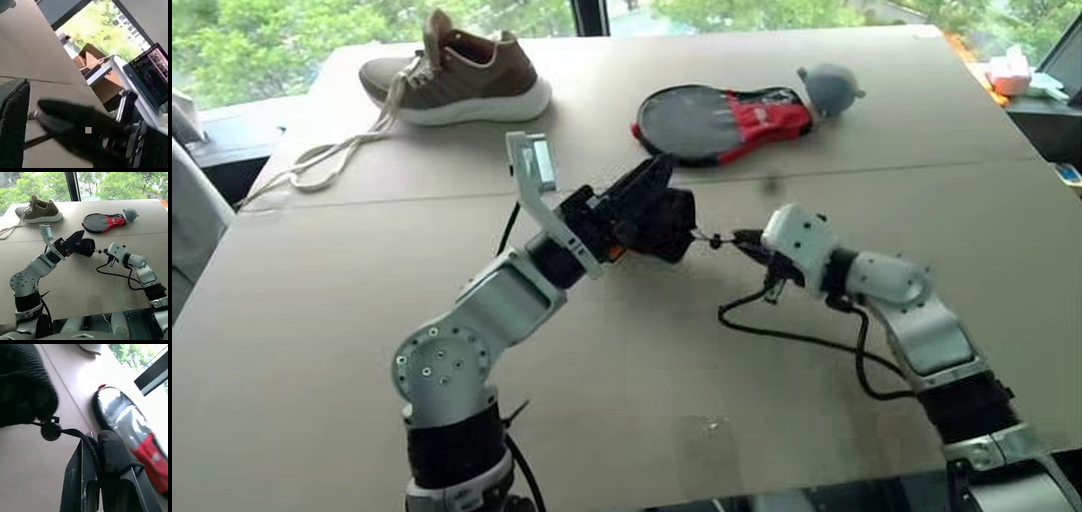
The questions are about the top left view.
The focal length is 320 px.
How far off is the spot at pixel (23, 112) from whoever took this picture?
3.7 inches
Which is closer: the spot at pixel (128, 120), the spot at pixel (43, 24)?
the spot at pixel (128, 120)
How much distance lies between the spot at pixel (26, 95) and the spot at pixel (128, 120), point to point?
7.2 inches
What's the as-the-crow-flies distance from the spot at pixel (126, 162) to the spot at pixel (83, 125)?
1.7 inches
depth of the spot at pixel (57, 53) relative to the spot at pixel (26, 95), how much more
22.6 inches
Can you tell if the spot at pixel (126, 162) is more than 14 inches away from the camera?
no
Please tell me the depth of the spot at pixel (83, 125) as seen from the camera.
10.1 inches
